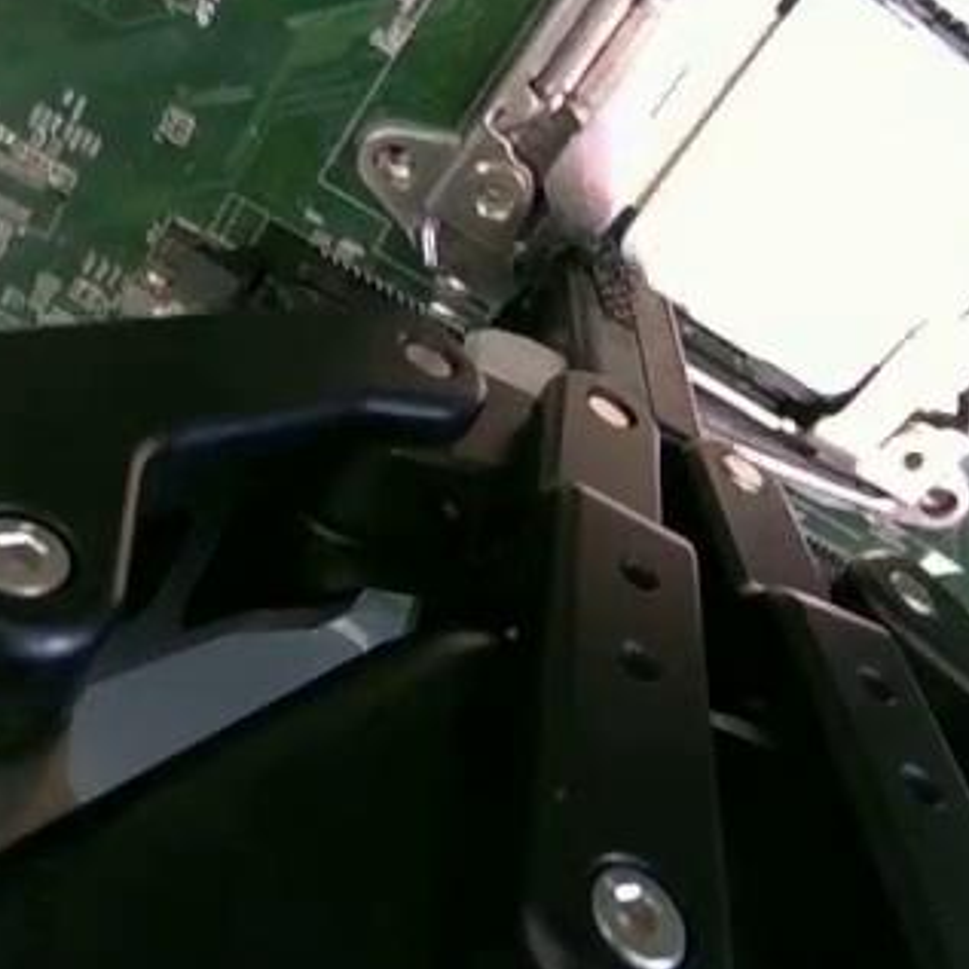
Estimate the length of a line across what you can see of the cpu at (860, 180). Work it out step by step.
True size ≈ 4.4 cm
Edges: (733, 345), (958, 55)
Apparent size = √((958 − 733)² + (345 − 55)²) = 367 px
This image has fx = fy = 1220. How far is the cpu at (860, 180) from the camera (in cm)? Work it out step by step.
Distance = focal length × true size ÷ apparent size = 1220 × 4.4 ÷ 367 = 14.6 cm
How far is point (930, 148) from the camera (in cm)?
14.7
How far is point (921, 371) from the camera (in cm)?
16.5
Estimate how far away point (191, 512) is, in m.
0.094
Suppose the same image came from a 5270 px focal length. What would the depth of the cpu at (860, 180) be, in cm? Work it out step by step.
Distance = focal length × true size ÷ apparent size = 5270 × 4.4 ÷ 367 = 63.2 cm
